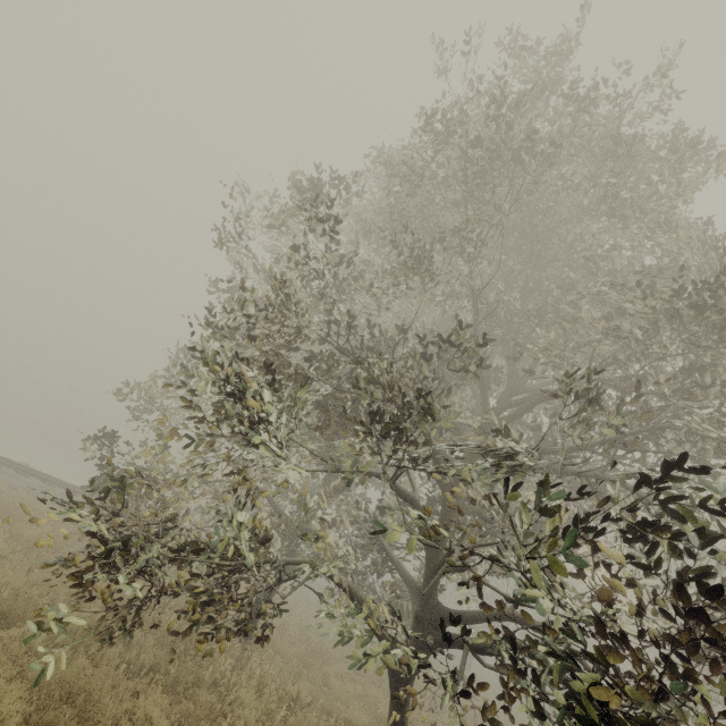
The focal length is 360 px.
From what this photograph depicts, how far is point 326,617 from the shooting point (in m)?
5.67

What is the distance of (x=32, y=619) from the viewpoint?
6500 millimetres

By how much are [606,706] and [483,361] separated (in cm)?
363

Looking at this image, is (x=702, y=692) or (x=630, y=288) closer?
(x=702, y=692)

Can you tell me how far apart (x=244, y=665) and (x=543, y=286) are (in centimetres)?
1146

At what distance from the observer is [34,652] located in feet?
18.7

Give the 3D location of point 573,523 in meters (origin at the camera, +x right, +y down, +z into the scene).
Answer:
(1.79, 1.37, 3.09)

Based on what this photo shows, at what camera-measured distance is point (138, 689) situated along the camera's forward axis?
18.2 feet

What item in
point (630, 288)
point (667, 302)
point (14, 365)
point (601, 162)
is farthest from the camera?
point (14, 365)

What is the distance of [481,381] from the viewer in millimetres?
8648

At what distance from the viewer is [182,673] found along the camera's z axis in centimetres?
638

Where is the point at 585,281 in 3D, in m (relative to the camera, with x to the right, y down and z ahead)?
(4.81, -1.75, 7.83)

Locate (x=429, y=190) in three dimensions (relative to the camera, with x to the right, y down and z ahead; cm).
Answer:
(150, -392, 822)

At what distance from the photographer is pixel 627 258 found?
9.59m

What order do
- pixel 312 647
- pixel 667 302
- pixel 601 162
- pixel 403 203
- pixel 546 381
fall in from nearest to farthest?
pixel 667 302 < pixel 601 162 < pixel 403 203 < pixel 546 381 < pixel 312 647

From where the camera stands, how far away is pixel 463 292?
35.9 feet

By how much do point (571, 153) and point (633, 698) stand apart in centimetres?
896

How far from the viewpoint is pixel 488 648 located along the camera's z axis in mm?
5152

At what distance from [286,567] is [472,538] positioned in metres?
9.08

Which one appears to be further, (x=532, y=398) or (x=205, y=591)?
(x=532, y=398)

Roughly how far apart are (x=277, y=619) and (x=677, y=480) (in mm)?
15705

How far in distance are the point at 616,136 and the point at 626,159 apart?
0.48 metres

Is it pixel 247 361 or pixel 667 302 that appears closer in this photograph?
pixel 247 361
